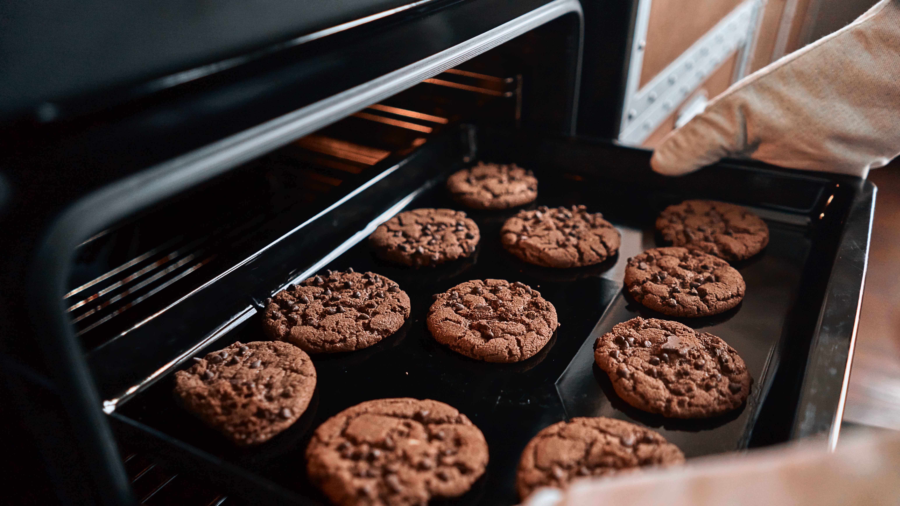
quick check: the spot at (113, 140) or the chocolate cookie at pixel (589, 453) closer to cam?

the spot at (113, 140)

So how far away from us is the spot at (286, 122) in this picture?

about 11.5 in

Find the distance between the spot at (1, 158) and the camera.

about 10.0 in

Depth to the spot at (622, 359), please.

about 16.8 in

